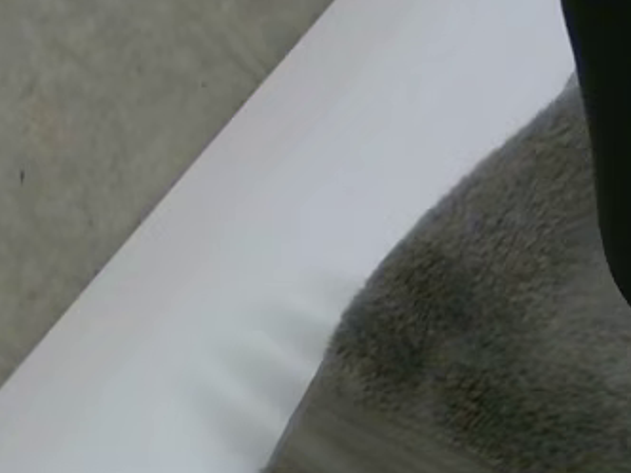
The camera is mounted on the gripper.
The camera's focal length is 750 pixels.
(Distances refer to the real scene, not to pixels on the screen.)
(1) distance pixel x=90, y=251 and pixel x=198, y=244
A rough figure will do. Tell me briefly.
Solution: Around 14 cm, point to point.
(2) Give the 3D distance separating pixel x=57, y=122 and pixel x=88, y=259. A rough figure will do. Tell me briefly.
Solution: Approximately 12 cm.
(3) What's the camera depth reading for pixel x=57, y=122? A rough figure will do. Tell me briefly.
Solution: I'd say 58 cm.
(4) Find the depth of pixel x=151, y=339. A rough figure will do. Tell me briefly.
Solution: Roughly 46 cm.
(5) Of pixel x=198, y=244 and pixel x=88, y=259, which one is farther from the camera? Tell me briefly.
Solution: Pixel x=88, y=259, it's more distant.
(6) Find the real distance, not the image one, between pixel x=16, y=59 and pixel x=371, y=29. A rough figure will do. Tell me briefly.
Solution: About 28 cm, straight-line.
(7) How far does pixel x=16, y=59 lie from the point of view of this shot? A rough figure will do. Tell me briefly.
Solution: Roughly 56 cm.
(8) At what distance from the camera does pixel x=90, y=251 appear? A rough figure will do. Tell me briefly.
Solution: It's 61 cm away.
